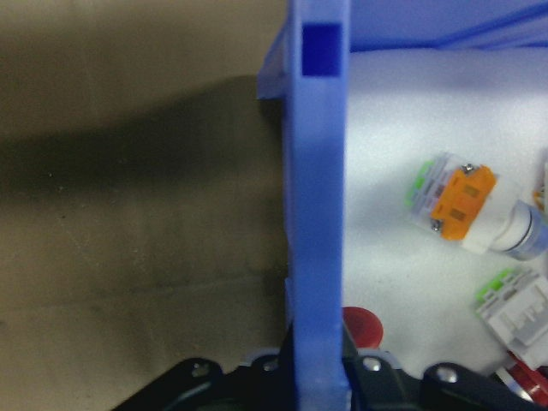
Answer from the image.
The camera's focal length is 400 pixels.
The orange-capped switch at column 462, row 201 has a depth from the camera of 9.2 inches.
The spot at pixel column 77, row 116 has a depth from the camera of 8.7 inches.
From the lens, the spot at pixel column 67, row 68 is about 8.4 inches away.
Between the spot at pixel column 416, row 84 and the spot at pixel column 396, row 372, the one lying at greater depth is the spot at pixel column 416, row 84.
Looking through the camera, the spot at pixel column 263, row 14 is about 8.8 inches away.
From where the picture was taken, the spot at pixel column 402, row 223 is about 10.3 inches away.
